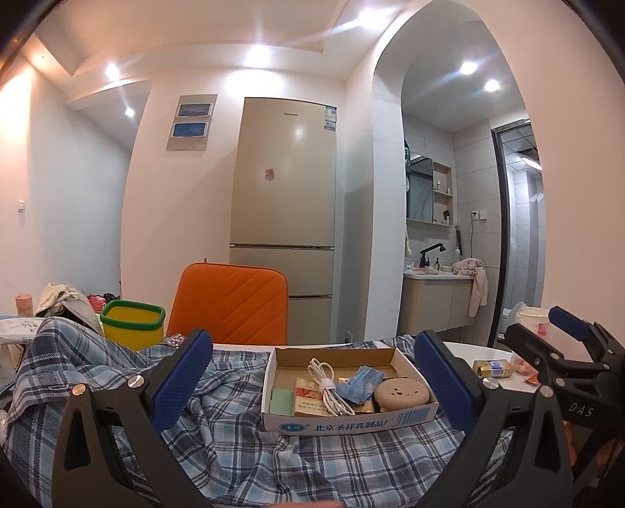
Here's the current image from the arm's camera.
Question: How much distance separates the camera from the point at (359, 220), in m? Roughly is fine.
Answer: approx. 1.50 m

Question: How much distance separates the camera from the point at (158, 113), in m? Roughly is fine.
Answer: approx. 1.34 m

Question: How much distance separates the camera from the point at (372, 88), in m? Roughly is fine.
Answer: approx. 1.27 m

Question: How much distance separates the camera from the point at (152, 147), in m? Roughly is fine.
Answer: approx. 1.36 m

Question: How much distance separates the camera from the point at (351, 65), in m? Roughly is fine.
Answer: approx. 1.43 m

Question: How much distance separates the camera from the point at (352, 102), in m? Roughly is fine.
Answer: approx. 1.57 m

